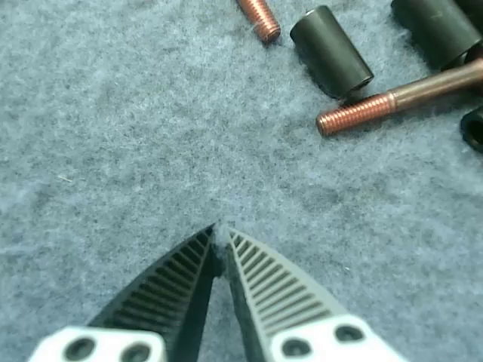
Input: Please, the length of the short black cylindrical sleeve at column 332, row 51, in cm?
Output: I'd say 3.5 cm.
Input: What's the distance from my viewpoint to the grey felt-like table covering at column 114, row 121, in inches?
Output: Looks like 5.6 in.
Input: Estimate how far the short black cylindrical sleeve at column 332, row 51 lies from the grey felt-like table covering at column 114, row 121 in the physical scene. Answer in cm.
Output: Straight line: 9.1 cm.
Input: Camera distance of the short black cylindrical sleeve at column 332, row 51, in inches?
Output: Estimated at 5.0 in.
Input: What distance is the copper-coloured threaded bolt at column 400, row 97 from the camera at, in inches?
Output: The copper-coloured threaded bolt at column 400, row 97 sits about 5.1 in away.
